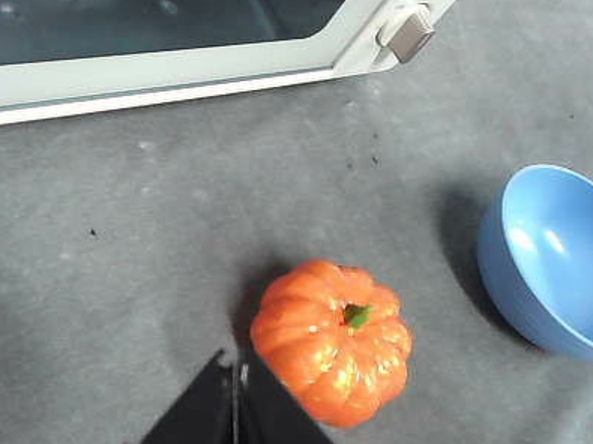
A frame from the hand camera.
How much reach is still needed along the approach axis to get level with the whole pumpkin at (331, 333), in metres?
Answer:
About 0.173m.
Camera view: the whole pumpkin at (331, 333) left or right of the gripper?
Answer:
Right.
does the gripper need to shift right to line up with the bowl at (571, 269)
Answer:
Yep.
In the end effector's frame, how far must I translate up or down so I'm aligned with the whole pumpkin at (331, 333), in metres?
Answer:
0.102m down.
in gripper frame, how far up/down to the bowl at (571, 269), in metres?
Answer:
0.146m down.
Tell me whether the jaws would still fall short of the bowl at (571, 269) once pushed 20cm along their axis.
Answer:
Yep.
